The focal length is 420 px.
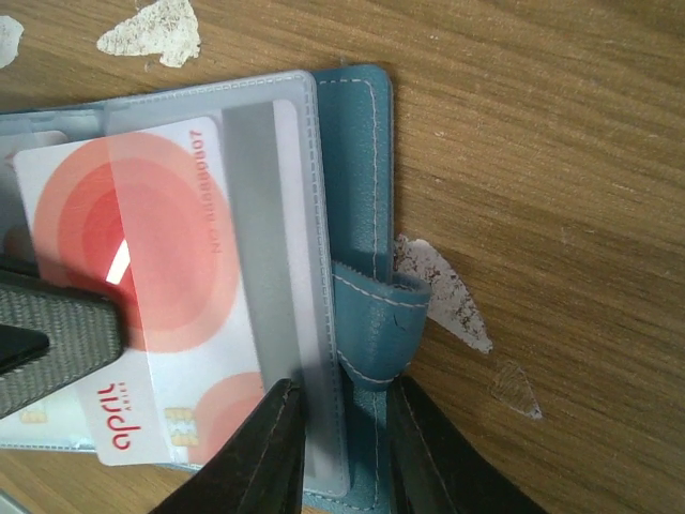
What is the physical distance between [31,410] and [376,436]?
0.101 meters

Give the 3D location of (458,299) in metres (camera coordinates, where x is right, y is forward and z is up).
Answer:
(0.024, 0.089, -0.009)

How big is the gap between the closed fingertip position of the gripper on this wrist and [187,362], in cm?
4.0

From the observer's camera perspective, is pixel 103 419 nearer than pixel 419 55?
No

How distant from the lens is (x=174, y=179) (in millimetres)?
92

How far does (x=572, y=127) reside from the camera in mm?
78

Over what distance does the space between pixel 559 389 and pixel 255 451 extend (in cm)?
6.1

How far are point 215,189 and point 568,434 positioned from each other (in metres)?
0.090

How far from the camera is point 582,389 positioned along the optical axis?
8.3 centimetres

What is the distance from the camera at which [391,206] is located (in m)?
0.088

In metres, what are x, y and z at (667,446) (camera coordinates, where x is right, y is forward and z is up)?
(0.062, 0.079, -0.036)

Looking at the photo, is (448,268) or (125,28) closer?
(448,268)

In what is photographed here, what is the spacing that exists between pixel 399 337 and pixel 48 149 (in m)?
0.091

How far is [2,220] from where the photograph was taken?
11.5 cm

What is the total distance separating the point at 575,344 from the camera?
3.25 inches

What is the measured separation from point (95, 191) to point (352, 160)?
0.062m

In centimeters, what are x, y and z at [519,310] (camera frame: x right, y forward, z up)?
(3.6, 8.5, -1.0)

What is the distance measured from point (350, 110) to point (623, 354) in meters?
0.072

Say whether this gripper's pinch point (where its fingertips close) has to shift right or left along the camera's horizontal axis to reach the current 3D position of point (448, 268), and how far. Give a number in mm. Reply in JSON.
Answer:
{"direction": "right", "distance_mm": 22}

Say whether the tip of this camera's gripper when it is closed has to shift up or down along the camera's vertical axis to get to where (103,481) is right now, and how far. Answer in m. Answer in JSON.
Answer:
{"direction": "down", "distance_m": 0.040}

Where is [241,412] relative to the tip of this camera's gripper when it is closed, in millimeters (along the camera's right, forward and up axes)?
(-26, 7, -5)

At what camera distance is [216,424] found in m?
0.107

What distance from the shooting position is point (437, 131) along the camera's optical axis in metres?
0.086

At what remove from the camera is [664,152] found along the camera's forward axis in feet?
0.242
